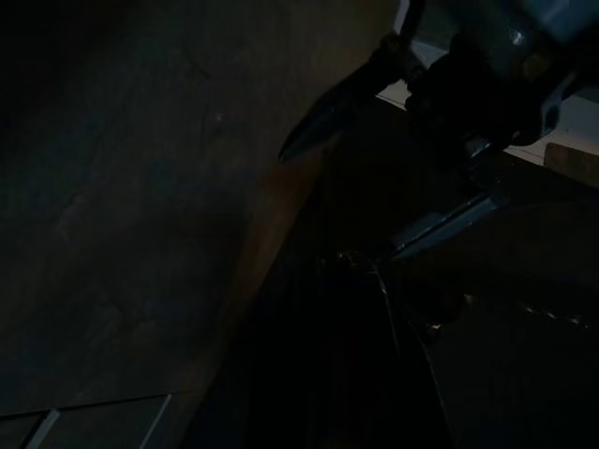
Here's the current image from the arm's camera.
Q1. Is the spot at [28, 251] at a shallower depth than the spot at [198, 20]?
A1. yes

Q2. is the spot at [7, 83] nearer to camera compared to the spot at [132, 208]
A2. yes

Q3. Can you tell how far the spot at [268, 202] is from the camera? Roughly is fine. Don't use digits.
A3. fifty-three centimetres

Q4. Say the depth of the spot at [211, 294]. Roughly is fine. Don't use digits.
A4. forty-seven centimetres

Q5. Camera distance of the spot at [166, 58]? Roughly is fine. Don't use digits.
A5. nineteen centimetres

